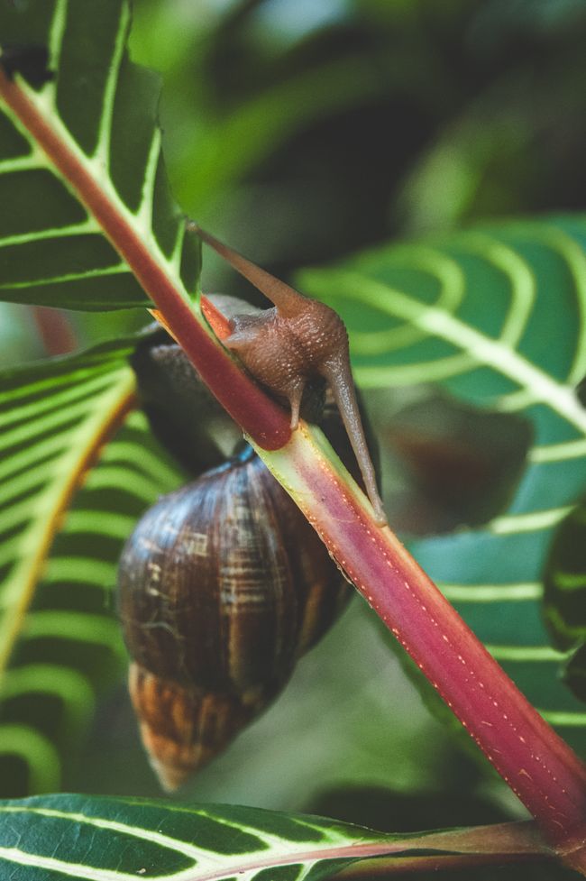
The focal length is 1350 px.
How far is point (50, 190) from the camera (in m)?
0.173
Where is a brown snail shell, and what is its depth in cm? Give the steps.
Pixel: (218, 610)
Edges: (167, 786), (261, 462)
Size in the image = √((261 − 167)² + (786 − 462)²) = 337 px
Real size ≈ 5.2 cm
Depth = focal length × real size ÷ size in the image = 1350 × 5.2 ÷ 337 = 20.8 cm
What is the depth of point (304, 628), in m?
0.209
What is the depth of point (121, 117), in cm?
17.3
